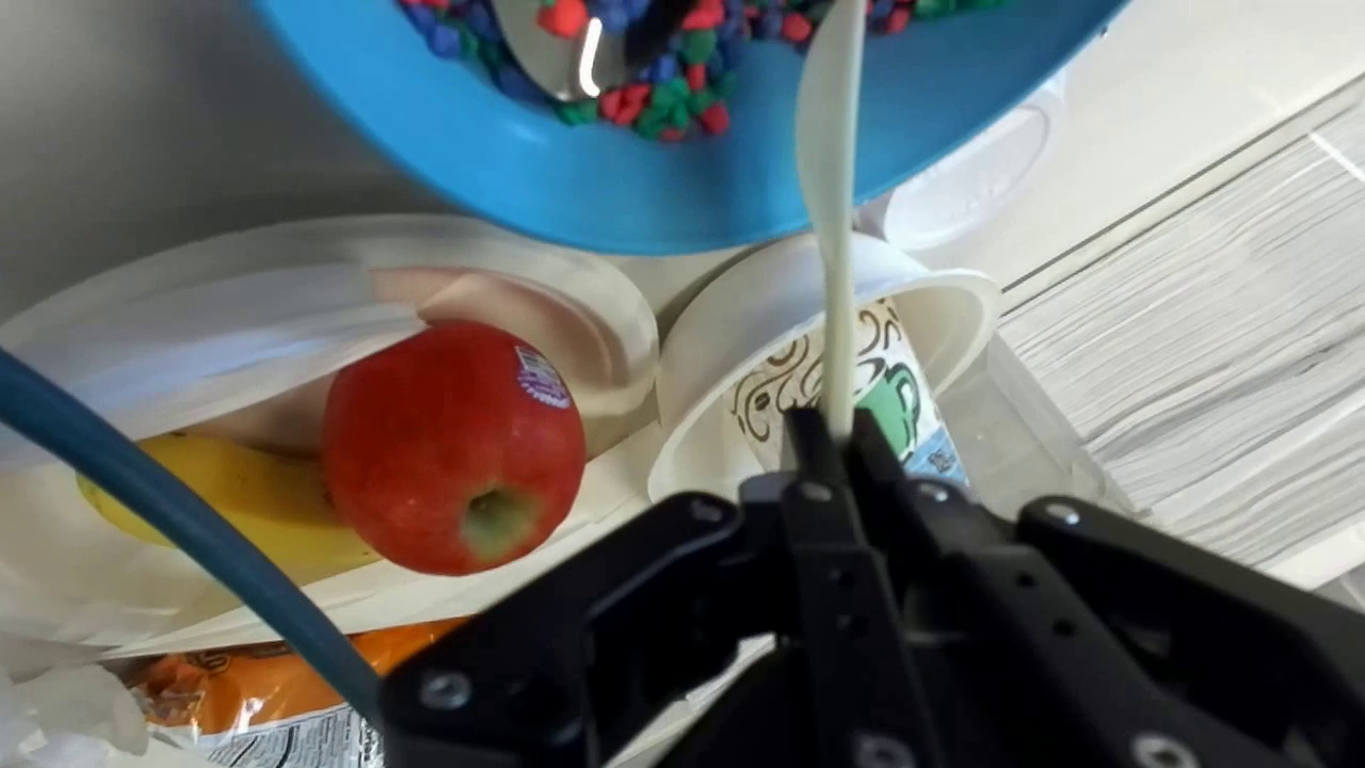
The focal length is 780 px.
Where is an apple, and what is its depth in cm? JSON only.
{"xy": [452, 425], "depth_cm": 21.0}
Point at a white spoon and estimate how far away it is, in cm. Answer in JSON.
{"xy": [832, 76], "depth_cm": 14.4}
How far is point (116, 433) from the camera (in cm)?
13.1
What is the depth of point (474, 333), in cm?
23.4
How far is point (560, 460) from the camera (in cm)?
22.9
